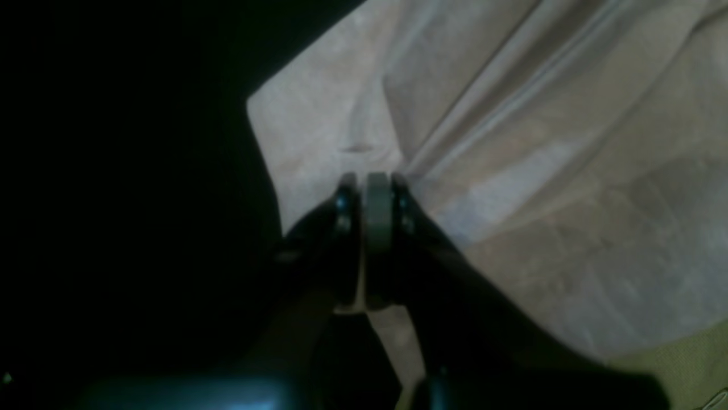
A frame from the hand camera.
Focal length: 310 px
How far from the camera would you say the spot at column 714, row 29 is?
The camera is 0.099 metres from the spot at column 714, row 29.
